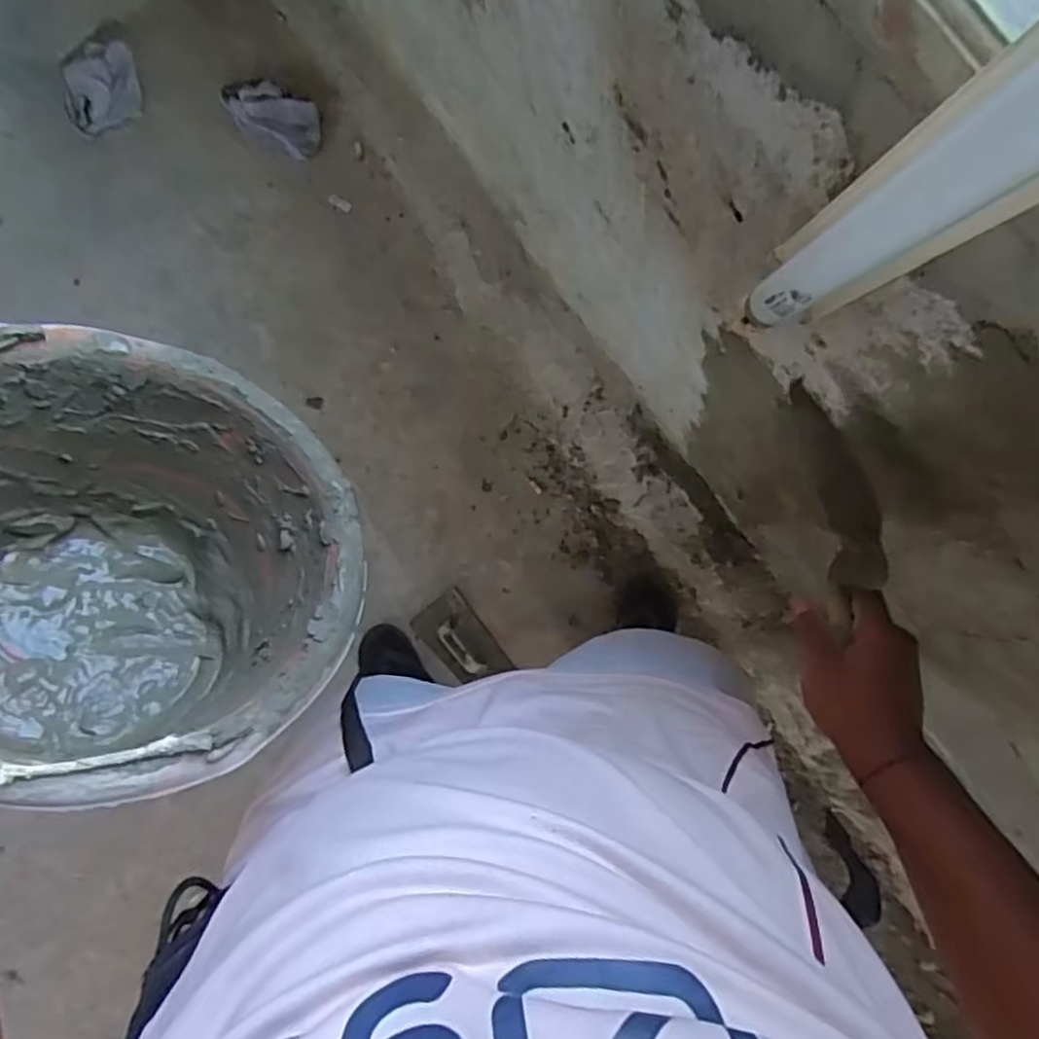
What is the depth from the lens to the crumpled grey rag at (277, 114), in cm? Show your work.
Edge pixels: (221, 88), (322, 144)
Physical size across the view ≈ 21.1 cm
Size in the image = √((322 − 221)² + (144 − 88)²) = 115 px
Focal length ≈ 700 px
Distance from the camera = focal length × physical size ÷ size in the image = 700 × 21.1 ÷ 115 = 128.4 cm
